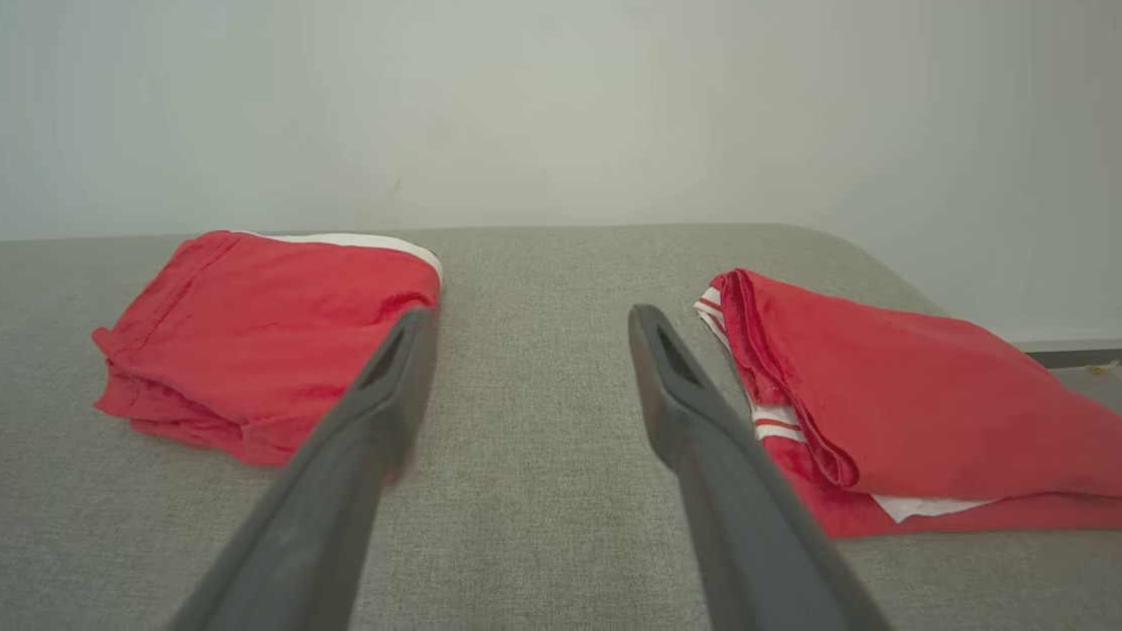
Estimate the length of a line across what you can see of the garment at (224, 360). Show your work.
True size ≈ 16.0 cm
Edge pixels: (153, 434), (347, 234)
Size in the image = √((347 - 153)² + (434 - 234)²) = 279 px
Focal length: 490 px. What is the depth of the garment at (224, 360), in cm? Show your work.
Distance from the camera = focal length · true size / size in the image = 490 · 16.0 / 279 = 28.1 cm
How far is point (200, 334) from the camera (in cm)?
25.1
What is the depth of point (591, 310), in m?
0.344
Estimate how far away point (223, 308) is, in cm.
26.8
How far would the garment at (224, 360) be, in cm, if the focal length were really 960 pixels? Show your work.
Distance from the camera = focal length · true size / size in the image = 960 · 16.0 / 279 = 55.1 cm
